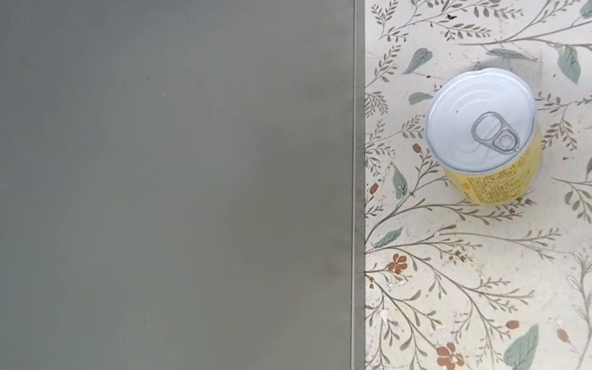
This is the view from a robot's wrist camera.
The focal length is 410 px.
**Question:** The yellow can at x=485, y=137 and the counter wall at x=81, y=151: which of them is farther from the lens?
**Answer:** yellow can

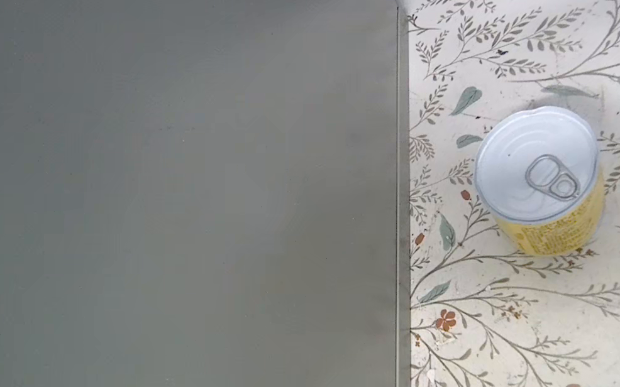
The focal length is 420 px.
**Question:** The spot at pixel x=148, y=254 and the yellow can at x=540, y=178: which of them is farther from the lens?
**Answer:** yellow can at x=540, y=178

